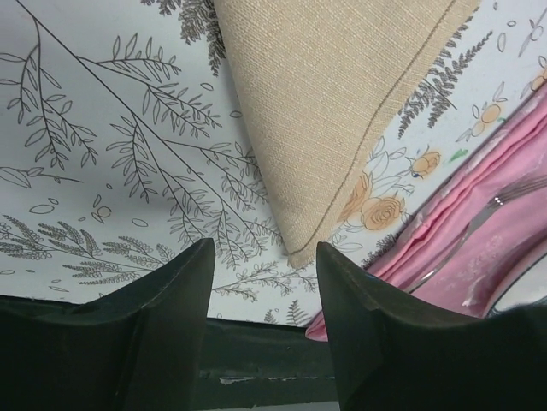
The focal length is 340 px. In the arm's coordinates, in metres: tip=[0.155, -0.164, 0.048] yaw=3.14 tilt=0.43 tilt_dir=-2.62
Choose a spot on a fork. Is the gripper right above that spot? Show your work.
Fork: pixel (523, 187)
Going straight down, the gripper lands at: (241, 207)
Gap right in the image: about 0.201 m
Gap up in the image: about -0.027 m (measured in the arm's xy plane; from this camera angle, the point appears above the landing spot)
Image right, in the arm's axes = (cos(yaw), sin(yaw)) = (cos(3.14), sin(3.14)) = (-1.000, 0.002)
Image up, in the arm's axes = (-sin(yaw), cos(yaw)) = (-0.002, -1.000)
Move = gap right * image right + gap up * image up = 0.201 * (-1.000, 0.002) + (-0.027) * (-0.002, -1.000) = (-0.201, 0.027) m
New position = tip + move = (0.155, -0.164) + (-0.201, 0.027) = (-0.046, -0.137) m
Length of the move = sqrt((-0.201)^2 + 0.027^2) = 0.203 m
Lined up (within 0.02 m)? 0.203 >= 0.02, so no
